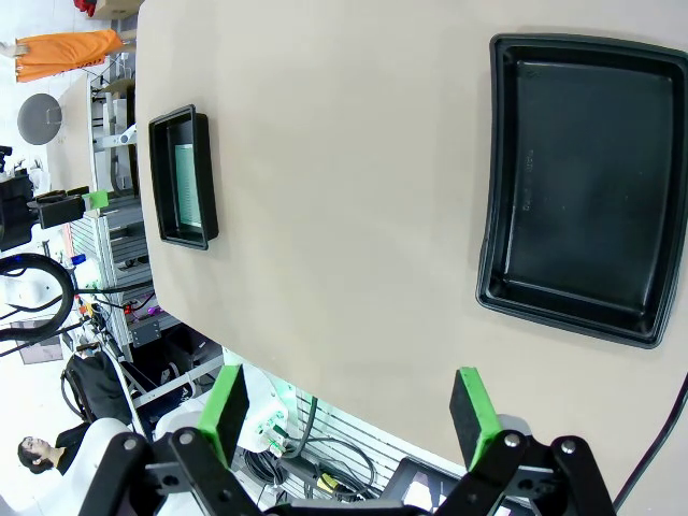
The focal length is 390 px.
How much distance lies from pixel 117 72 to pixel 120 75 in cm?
4.3

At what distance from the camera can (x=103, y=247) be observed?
4.576 feet

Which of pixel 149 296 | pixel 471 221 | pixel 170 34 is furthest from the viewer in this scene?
pixel 149 296

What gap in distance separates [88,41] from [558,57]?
253.5 cm

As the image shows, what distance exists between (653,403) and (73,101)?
1.916 metres

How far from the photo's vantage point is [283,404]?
2.423ft

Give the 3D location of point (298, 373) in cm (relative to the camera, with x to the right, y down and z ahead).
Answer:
(-5.8, 13.5, 47.2)

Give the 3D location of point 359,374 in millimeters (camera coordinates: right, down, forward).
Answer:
(17, 117, 405)

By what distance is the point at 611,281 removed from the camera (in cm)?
22.5

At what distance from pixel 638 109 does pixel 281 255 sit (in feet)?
1.223

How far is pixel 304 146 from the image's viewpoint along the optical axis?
36.7 centimetres

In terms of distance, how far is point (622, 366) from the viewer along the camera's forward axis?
0.754 ft

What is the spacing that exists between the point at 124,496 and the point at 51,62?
2537mm

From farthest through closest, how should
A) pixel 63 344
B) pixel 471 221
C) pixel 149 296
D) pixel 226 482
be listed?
pixel 63 344
pixel 149 296
pixel 471 221
pixel 226 482

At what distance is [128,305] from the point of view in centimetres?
173.6

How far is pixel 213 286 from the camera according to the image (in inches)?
21.53

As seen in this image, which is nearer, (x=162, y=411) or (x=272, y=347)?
(x=272, y=347)

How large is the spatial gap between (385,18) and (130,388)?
2.027 m

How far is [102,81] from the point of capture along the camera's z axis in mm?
2304

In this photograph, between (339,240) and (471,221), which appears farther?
(339,240)

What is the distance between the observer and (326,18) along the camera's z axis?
30.9 cm

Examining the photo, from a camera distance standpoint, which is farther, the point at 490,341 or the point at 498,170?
the point at 490,341

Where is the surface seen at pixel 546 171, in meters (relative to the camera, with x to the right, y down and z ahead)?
(0.141, -0.066, 0.236)
